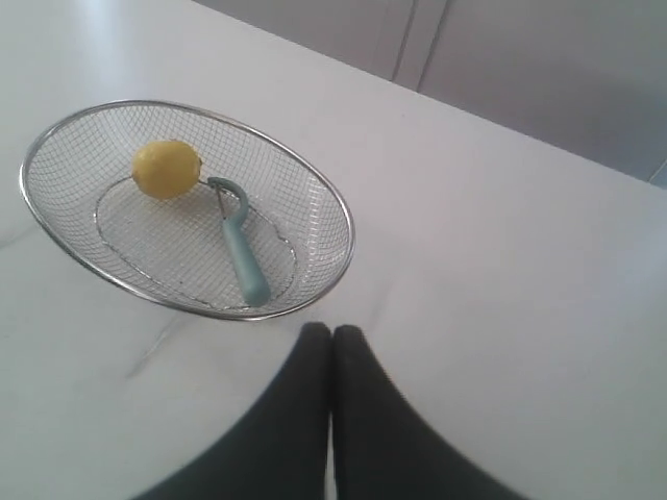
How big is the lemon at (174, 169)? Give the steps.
True span ≈ 6.2 cm
Edge pixels: (132, 169), (199, 169)
Span in pixels = 199 − 132 = 67 px
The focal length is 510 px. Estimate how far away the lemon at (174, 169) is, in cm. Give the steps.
Depth = focal length × true span / span in pixels = 510 × 6.2 / 67 = 47.2 cm
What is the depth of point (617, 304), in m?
0.520
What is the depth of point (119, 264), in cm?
46.3
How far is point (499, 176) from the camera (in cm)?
62.8
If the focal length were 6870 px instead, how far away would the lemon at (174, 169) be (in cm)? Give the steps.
Depth = focal length × true span / span in pixels = 6870 × 6.2 / 67 = 635.7 cm
